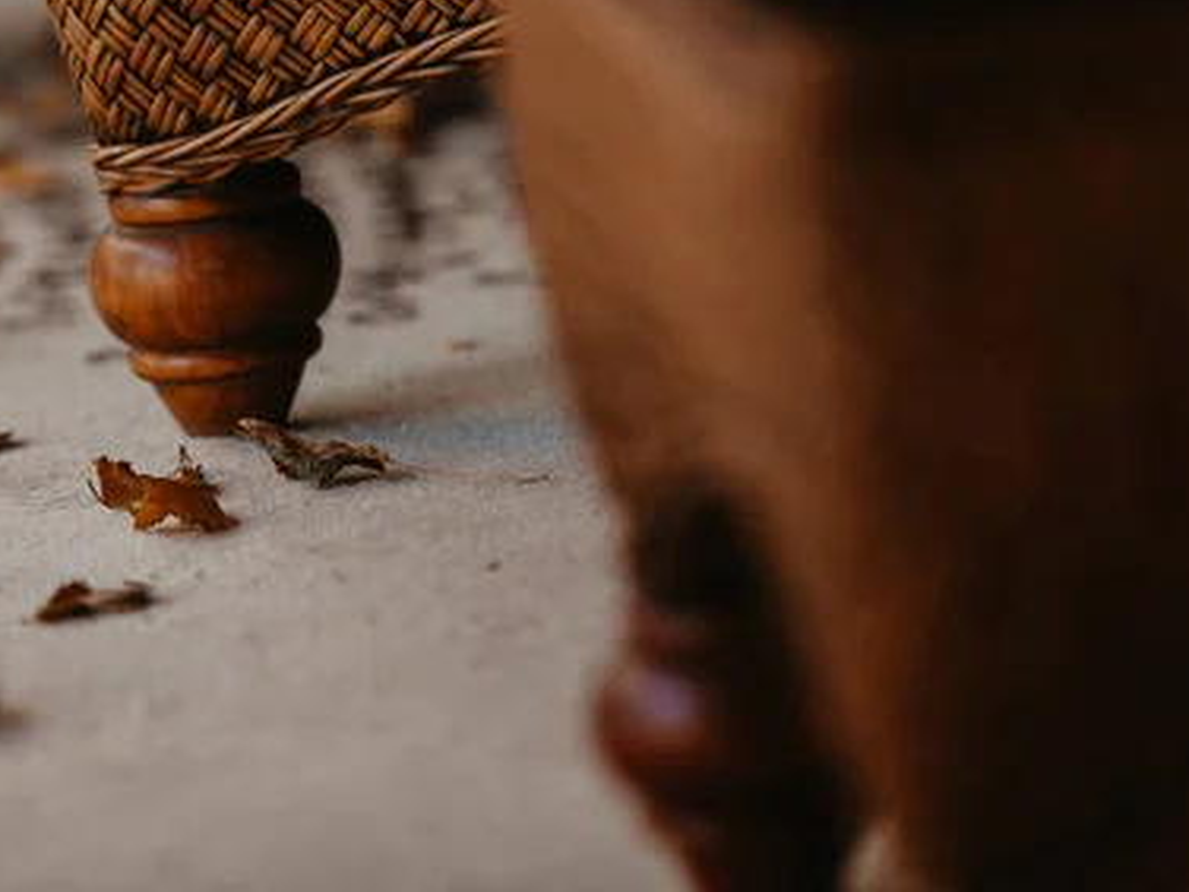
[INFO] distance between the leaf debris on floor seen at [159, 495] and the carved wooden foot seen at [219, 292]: 0.09 metres.
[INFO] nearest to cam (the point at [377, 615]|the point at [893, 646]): The point at [893, 646].
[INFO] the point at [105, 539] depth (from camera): 1.39 metres.
